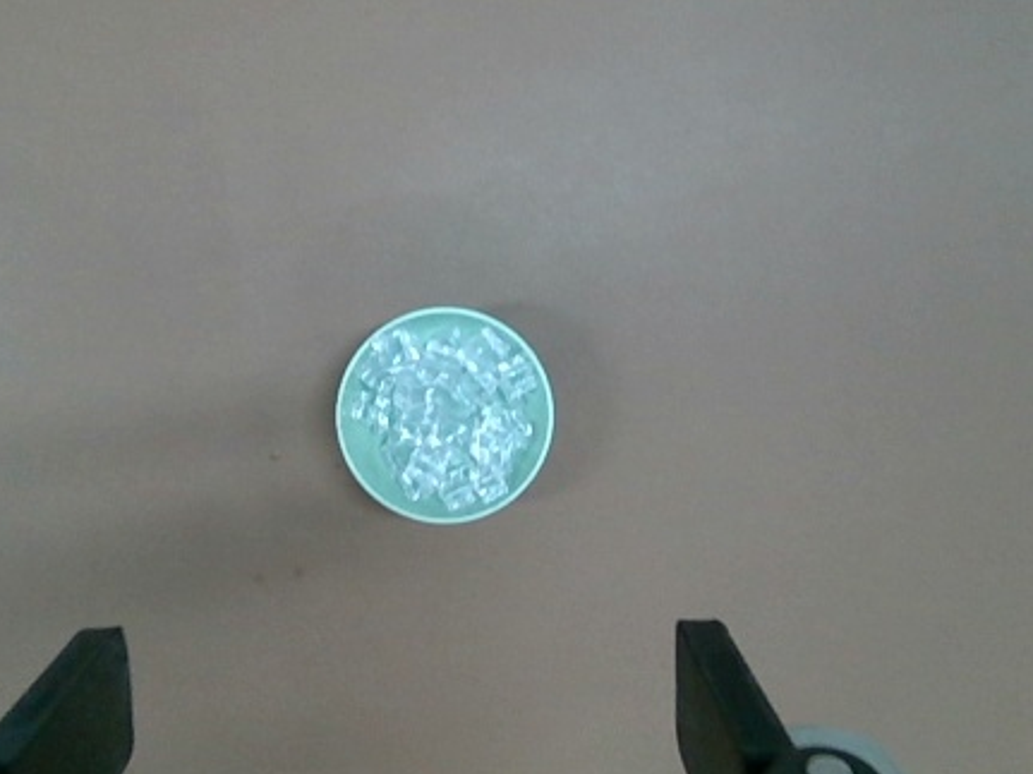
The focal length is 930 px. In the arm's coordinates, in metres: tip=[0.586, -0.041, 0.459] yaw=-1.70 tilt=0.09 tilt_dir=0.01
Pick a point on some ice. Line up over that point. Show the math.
Ice: pixel (449, 415)
Spot straight below the gripper: (451, 380)
Error right in the image ≈ -0.002 m
Error up in the image ≈ -0.022 m
Image right, in the arm's axes = (cos(yaw), sin(yaw)) = (cos(-1.70), sin(-1.70)) = (-0.129, -0.992)
Image up, in the arm's axes = (-sin(yaw), cos(yaw)) = (0.992, -0.129)
Move = error right × image right + error up × image up = -0.002 × (-0.129, -0.992) + (-0.022) × (0.992, -0.129) = (-0.022, 0.005) m
Target = tip + move = (0.586, -0.041) + (-0.022, 0.005) = (0.564, -0.036) m
Distance to move = √((-0.022)² + 0.005²) = 0.023 m
Lined up before the move (within 0.02 m)? 0.023 ≥ 0.02, so no
